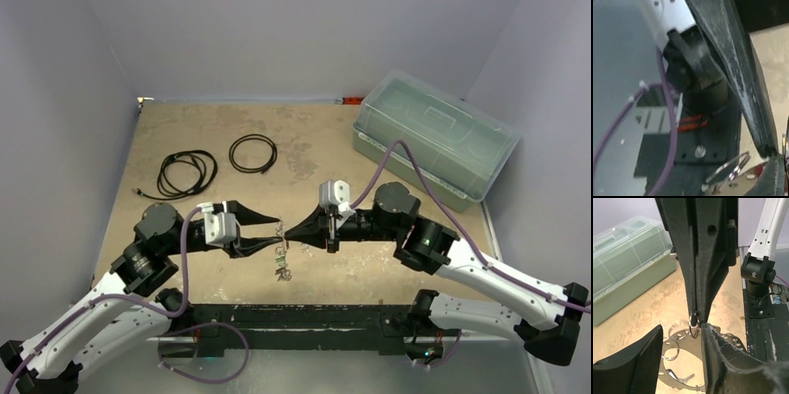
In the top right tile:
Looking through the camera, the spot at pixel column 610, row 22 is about 72.8 cm away.
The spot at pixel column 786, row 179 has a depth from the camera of 11.2 cm.
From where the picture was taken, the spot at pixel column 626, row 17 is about 73.1 cm away.
